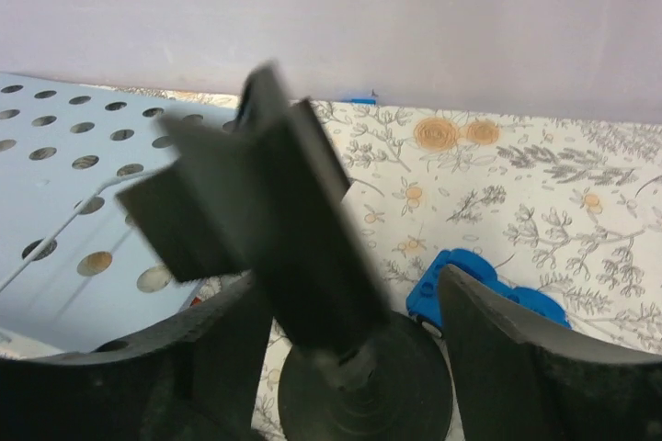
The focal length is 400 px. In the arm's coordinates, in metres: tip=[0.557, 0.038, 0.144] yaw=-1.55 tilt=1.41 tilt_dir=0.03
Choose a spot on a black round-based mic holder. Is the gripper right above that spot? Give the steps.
Black round-based mic holder: pixel (396, 386)
Going straight down, the gripper lands at: (373, 355)
Gap right in the image ≈ 0.015 m
Gap up in the image ≈ -0.022 m
Image right, in the arm's axes = (cos(yaw), sin(yaw)) = (cos(-1.55), sin(-1.55)) = (0.021, -1.000)
Image up, in the arm's axes = (-sin(yaw), cos(yaw)) = (1.000, 0.021)
Move = gap right · image right + gap up · image up = 0.015 · (0.021, -1.000) + (-0.022) · (1.000, 0.021) = (-0.022, -0.015) m
New position = tip + move = (0.557, 0.038) + (-0.022, -0.015) = (0.535, 0.023) m
Distance to move = √((-0.022)² + (-0.015)²) = 0.027 m
Lined up (within 0.02 m)? 0.027 ≥ 0.02, so no
